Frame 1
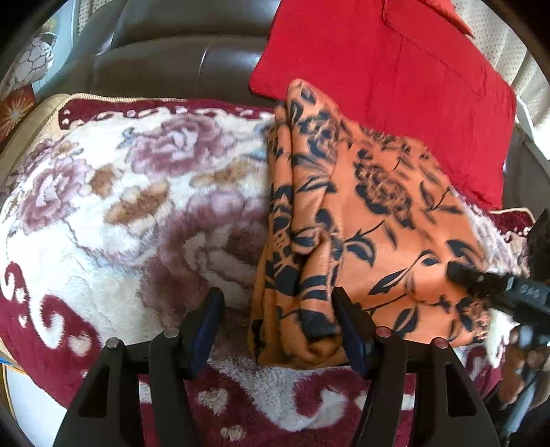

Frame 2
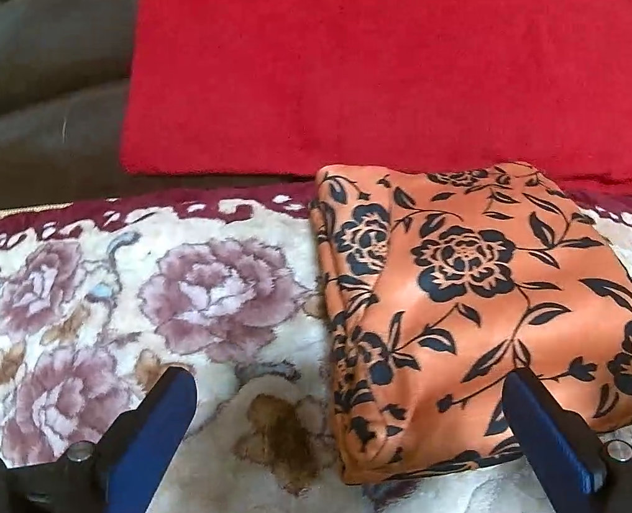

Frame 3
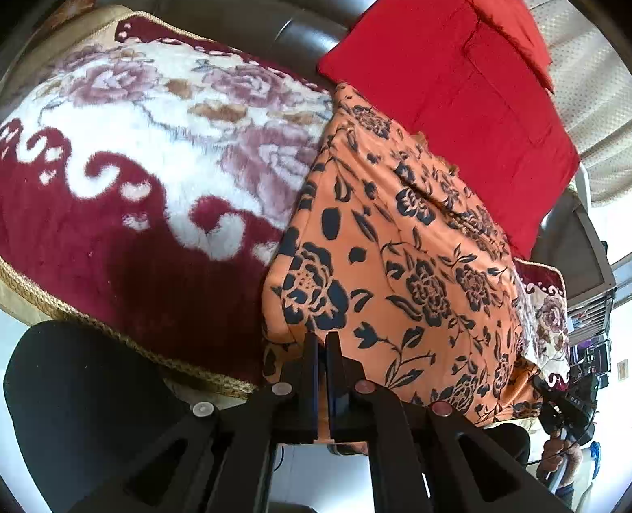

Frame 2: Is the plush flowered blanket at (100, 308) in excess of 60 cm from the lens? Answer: nope
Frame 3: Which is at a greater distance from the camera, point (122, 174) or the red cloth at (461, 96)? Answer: red cloth at (461, 96)
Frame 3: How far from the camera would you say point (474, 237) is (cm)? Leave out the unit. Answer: 32.8
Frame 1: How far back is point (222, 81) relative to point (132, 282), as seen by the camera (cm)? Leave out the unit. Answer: 18.7
